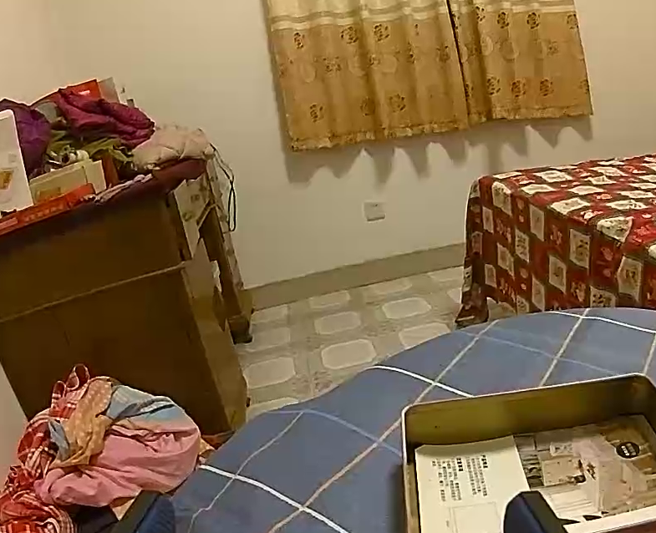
Operator: Depth reading at the open tin at 562,478?
Robot: Around 0.32m
Operator: The point at 102,422 — depth?
Robot: Around 1.05m
Operator: Estimate depth: the point at 286,138.
Robot: Around 2.29m
Operator: Estimate how far the open tin at 562,478 lies from the point at 286,138 in the physical scene.
Robot: Around 2.13m
Operator: farther from camera: the point at 452,17 or the point at 605,353?
Robot: The point at 452,17
Operator: Distance from camera to the point at 348,66 minus distance to the point at 113,467: what is it?
Robot: Around 1.17m
Operator: what is distance of the point at 618,141 to the camera
Robot: Around 2.44m
